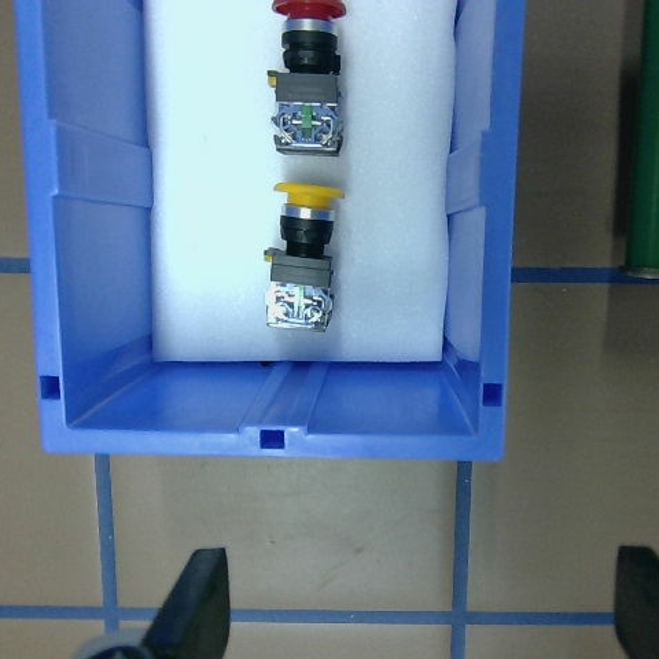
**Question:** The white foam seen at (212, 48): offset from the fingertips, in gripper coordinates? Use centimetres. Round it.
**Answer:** Left 10 cm, up 19 cm, forward 21 cm.

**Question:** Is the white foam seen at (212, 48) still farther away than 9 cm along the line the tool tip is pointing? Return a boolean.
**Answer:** True

